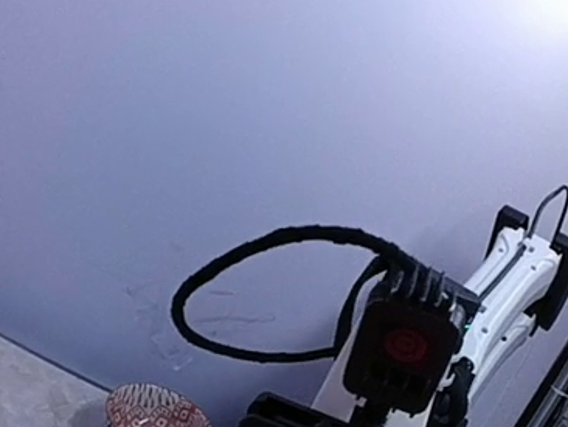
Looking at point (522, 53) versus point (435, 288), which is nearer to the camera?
point (435, 288)

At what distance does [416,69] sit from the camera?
2.039 feet

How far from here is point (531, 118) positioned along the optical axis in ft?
2.032

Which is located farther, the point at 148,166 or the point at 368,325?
the point at 148,166

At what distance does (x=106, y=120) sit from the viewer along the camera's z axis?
657mm

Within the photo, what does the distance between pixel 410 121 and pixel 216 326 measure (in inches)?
13.77

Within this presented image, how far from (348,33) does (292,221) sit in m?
0.234

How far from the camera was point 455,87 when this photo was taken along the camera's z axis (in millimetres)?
621

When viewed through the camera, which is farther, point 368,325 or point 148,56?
point 148,56

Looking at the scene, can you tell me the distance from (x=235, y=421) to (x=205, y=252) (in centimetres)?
23.8

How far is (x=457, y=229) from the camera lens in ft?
2.122

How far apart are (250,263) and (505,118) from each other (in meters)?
0.358

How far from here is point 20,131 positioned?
666 millimetres

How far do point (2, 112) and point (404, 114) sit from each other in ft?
1.705

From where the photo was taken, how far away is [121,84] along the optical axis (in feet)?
2.126

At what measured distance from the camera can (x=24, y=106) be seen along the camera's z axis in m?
0.661

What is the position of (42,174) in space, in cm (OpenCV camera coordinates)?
(-31.6, -5.4, 67.3)

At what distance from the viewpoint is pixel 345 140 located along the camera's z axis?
641 millimetres

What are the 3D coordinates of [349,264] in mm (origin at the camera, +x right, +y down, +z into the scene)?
(80, 62, 663)

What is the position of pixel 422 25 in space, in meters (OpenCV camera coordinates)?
(0.164, -0.224, 0.613)

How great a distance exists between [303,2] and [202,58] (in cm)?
13.7
